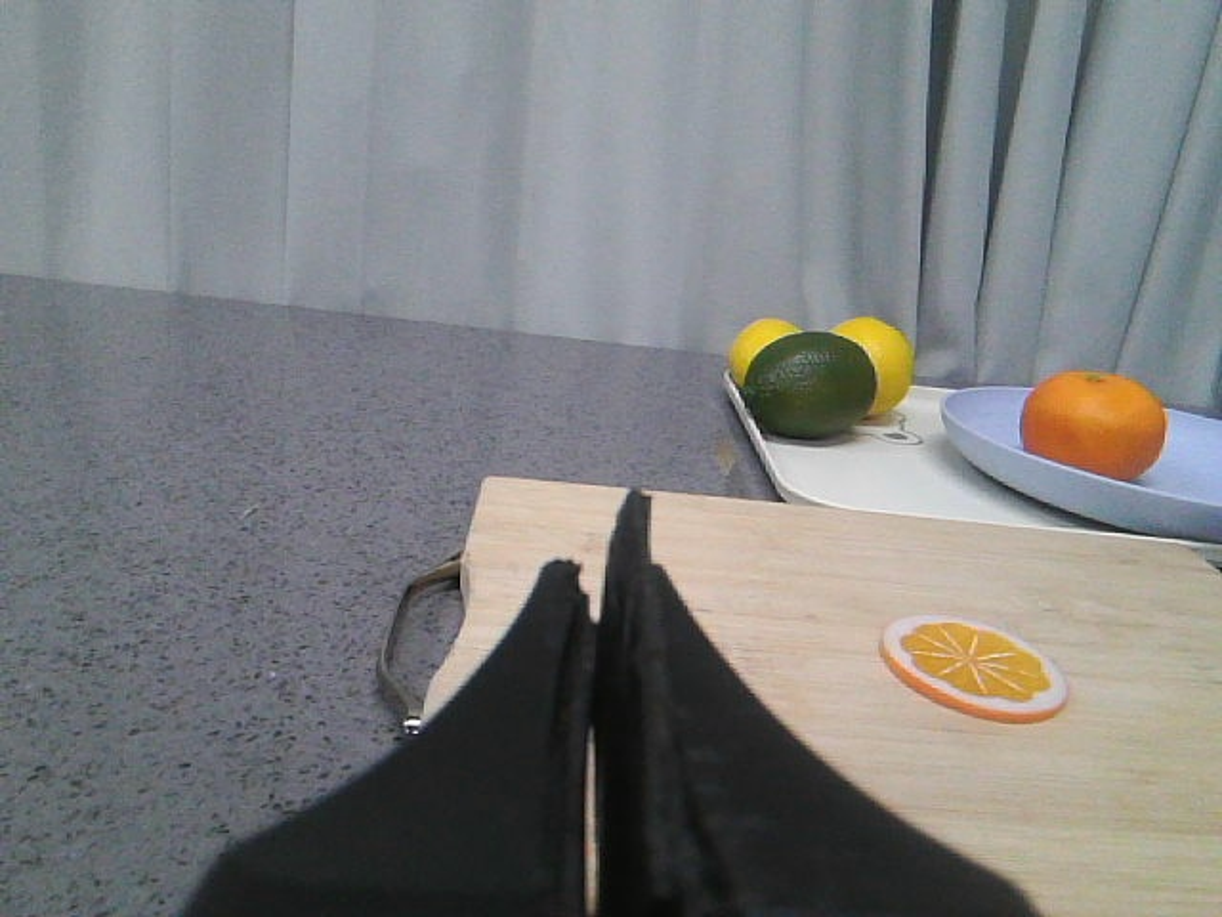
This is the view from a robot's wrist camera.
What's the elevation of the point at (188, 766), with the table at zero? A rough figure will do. About 0mm
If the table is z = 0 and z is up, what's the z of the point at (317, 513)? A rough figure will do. About 0mm
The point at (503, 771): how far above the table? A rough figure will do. About 123mm
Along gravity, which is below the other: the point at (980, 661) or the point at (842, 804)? The point at (980, 661)
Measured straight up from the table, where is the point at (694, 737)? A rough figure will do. About 122mm
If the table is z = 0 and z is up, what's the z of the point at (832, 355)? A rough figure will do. About 56mm
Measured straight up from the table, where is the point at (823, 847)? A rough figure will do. About 126mm
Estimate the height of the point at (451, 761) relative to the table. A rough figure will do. About 122mm
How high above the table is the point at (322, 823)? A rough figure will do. About 124mm
